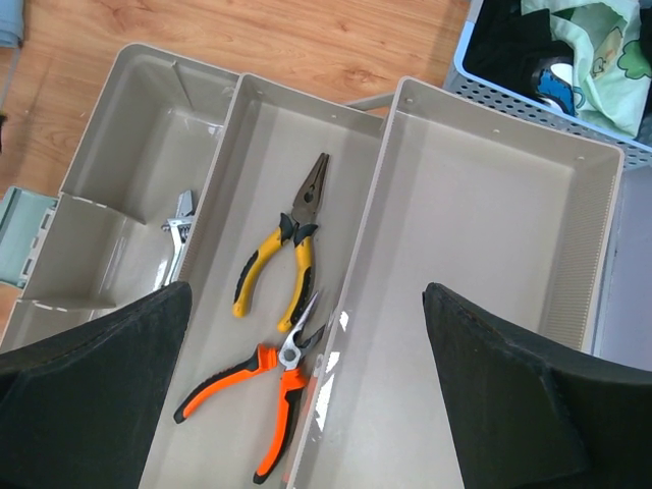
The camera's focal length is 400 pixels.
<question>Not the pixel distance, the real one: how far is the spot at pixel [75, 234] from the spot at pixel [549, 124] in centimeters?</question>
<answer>54.4 centimetres</answer>
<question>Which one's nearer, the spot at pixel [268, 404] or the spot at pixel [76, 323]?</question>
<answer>the spot at pixel [268, 404]</answer>
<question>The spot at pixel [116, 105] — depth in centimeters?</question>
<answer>39.4 centimetres</answer>
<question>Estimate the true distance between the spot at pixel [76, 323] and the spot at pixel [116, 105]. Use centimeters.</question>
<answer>23.4 centimetres</answer>
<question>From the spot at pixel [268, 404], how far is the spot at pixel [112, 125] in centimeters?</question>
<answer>31.2 centimetres</answer>
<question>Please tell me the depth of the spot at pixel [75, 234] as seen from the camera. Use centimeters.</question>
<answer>38.7 centimetres</answer>
